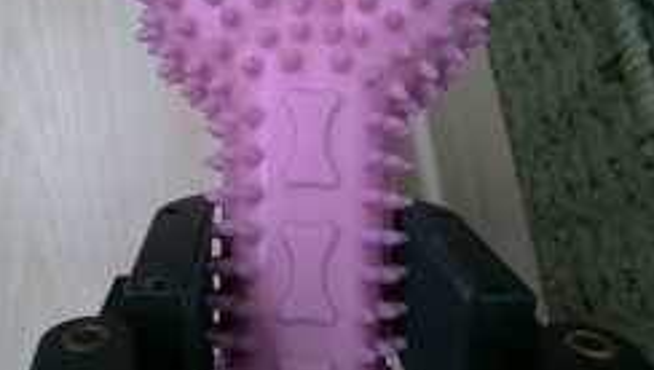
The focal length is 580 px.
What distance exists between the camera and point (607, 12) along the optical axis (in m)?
0.152

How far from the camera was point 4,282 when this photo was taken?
0.643ft

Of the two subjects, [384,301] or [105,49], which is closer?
[384,301]

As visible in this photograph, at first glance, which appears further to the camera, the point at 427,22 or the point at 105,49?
the point at 105,49

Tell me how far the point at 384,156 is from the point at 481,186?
141 mm

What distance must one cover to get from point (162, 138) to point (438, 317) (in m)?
0.157

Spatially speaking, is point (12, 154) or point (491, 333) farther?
point (12, 154)

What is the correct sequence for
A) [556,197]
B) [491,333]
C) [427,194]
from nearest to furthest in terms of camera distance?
1. [491,333]
2. [556,197]
3. [427,194]

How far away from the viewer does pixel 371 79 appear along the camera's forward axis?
7.8cm

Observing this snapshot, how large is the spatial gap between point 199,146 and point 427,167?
8.1 cm

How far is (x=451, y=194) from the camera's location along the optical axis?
21.1cm

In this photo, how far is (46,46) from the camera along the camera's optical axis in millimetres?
212

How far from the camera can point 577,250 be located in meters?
0.182

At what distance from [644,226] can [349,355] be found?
0.105 metres

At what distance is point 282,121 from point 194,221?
0.019 metres

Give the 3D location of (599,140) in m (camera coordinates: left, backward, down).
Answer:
(-0.070, -0.163, -0.011)

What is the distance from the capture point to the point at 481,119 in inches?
8.53

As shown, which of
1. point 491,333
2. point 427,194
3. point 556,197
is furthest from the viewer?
point 427,194

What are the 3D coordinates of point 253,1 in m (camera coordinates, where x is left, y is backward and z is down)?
(0.010, -0.077, -0.024)

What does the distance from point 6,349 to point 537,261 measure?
0.188 m

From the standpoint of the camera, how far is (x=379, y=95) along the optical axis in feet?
0.261

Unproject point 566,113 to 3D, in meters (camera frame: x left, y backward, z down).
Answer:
(-0.067, -0.176, -0.020)

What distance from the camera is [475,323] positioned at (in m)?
0.068
